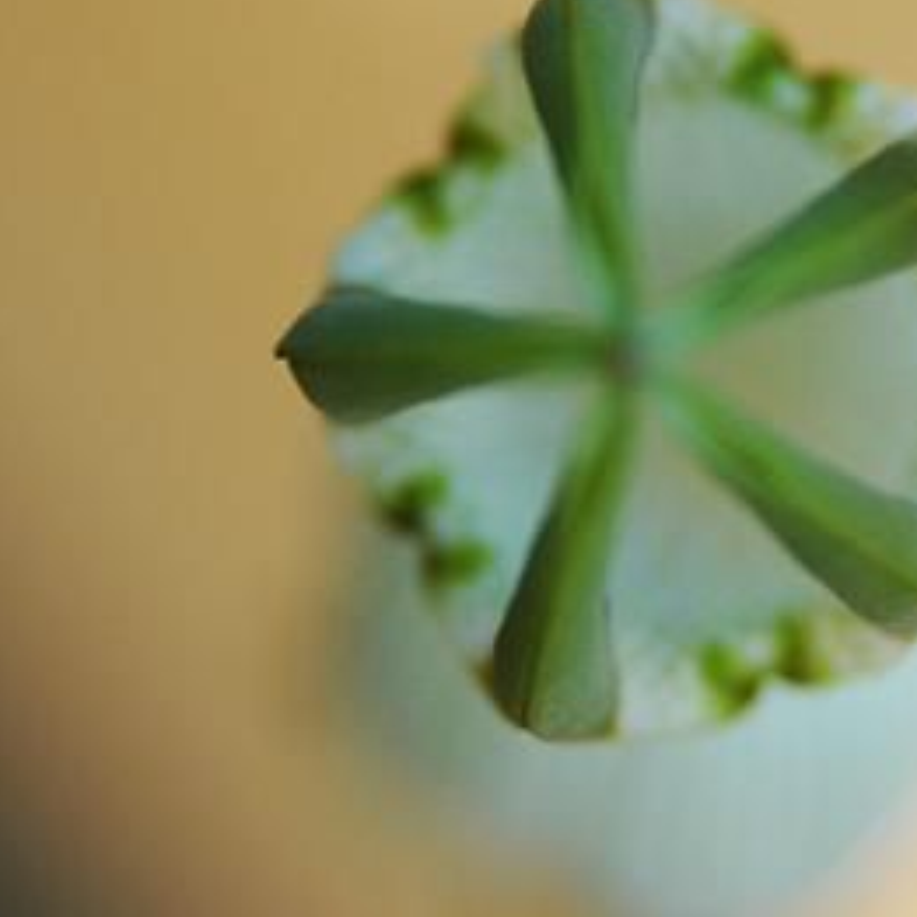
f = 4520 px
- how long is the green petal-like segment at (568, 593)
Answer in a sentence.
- Judging from the image, the green petal-like segment at (568, 593) is about 1.1 centimetres long.
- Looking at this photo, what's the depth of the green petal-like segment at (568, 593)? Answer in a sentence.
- The green petal-like segment at (568, 593) sits 15.0 centimetres from the camera.
